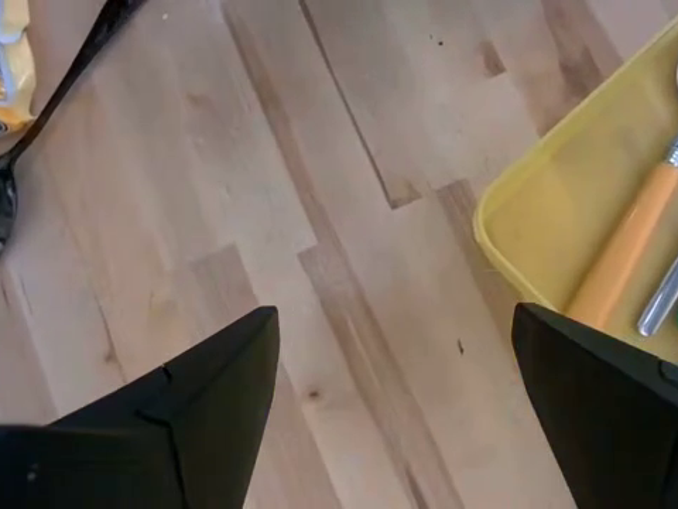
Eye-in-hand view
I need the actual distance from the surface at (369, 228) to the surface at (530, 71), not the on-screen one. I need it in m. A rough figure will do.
0.12 m.
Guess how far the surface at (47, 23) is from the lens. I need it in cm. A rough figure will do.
29 cm.
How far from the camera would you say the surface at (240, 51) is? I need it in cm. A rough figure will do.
27 cm.
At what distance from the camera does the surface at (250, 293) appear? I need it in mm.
259 mm.
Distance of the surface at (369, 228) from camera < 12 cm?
No.
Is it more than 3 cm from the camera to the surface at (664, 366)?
Yes.
